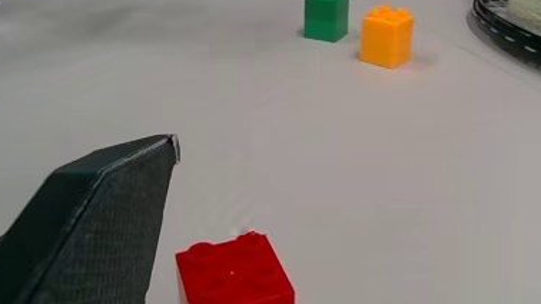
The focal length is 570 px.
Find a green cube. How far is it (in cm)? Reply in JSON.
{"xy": [325, 6], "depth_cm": 48.7}
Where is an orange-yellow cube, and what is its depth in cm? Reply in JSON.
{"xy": [385, 42], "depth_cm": 44.0}
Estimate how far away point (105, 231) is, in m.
0.071
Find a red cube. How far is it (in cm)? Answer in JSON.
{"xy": [236, 288], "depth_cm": 16.9}
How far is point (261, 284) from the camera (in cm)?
17.0
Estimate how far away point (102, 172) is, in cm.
7.4
